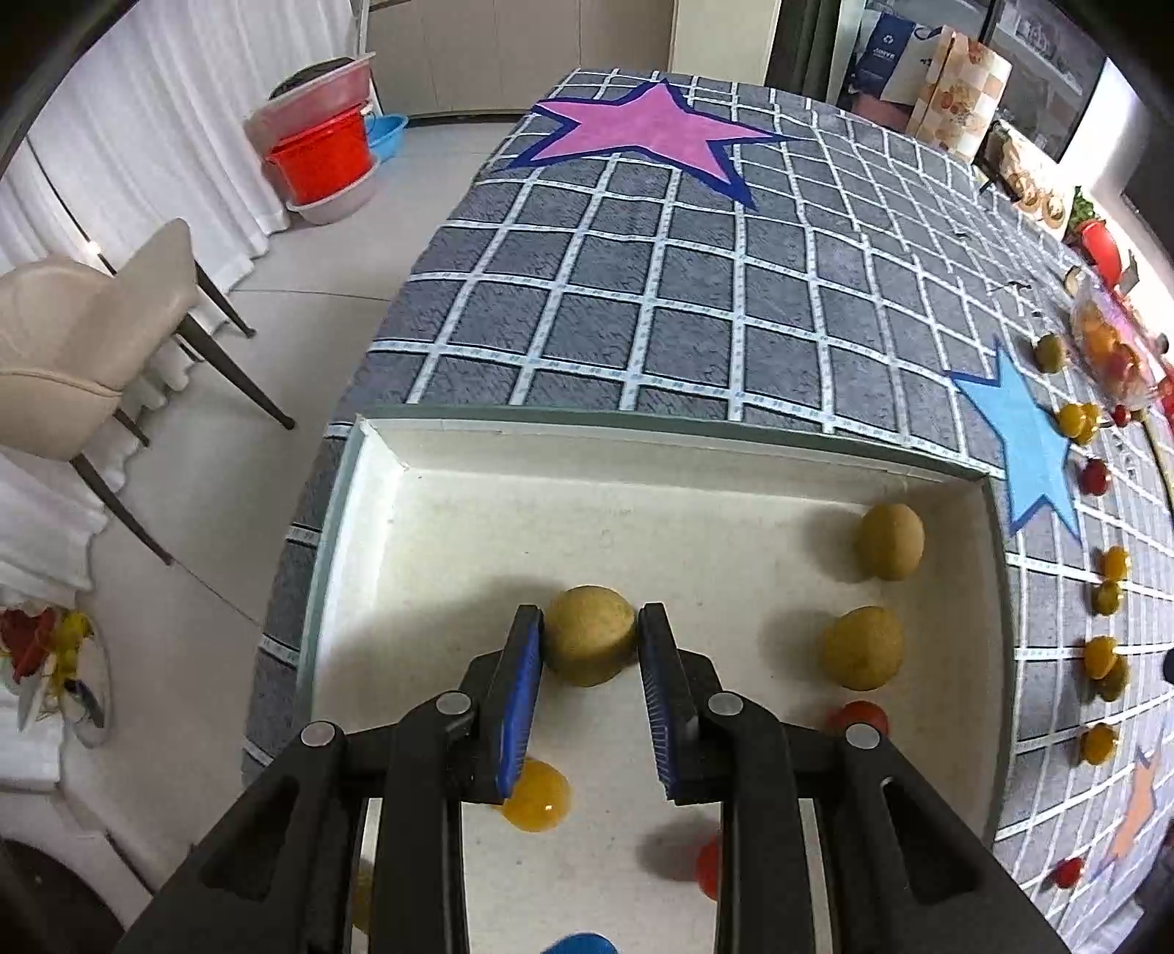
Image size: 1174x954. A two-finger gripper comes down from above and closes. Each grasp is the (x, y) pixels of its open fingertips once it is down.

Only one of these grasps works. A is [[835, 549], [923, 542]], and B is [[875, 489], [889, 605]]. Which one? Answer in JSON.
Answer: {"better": "A", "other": "blocked"}

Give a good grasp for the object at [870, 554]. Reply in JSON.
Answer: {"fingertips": [[828, 542], [929, 549]]}

